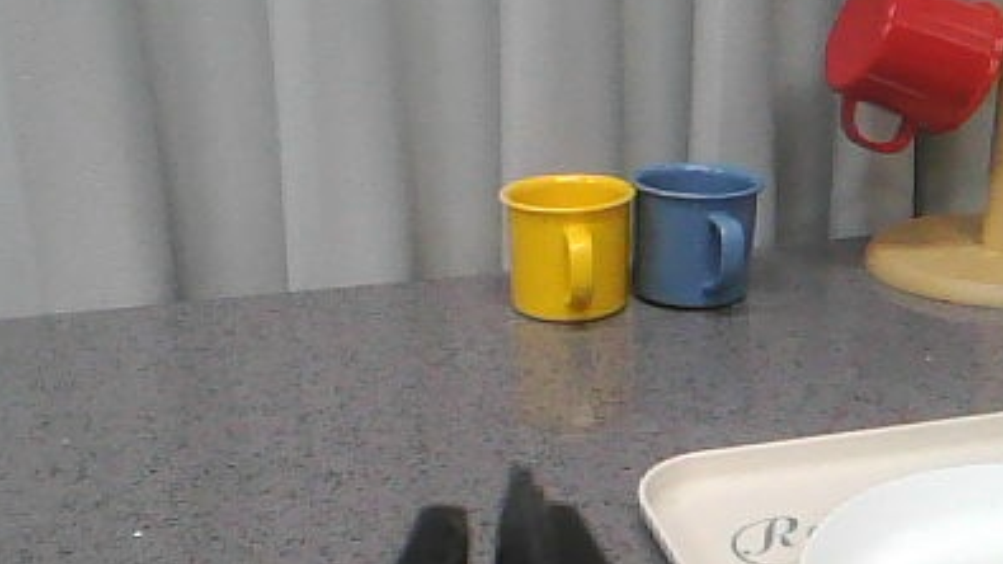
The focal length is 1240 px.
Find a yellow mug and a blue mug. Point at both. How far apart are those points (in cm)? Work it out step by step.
Yellow mug: at (567, 247), depth: about 66.7 cm
Blue mug: at (697, 237), depth: about 68.4 cm
Gap across the image: about 7.2 cm
Depth gap = 68.4 - 66.7 = 1.7 cm
Distance = sqrt(gap across the image^2 + depth gap^2) = sqrt(7.2^2 + 1.7^2) = 7.4 cm
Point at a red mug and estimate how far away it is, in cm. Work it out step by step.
Position in the image: (910, 59)
Edges: (827, 48), (991, 92)
Apparent size = sqrt((991 - 827)^2 + (92 - 48)^2) = 170 px
Physical size: about 9.3 cm
Distance = focal length * physical size / apparent size = 1240 * 9.3 / 170 = 67.8 cm
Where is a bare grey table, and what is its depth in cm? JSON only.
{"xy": [74, 494], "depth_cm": 52.7}
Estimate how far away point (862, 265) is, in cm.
77.2
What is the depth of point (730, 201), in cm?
67.5
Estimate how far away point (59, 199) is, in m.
0.720
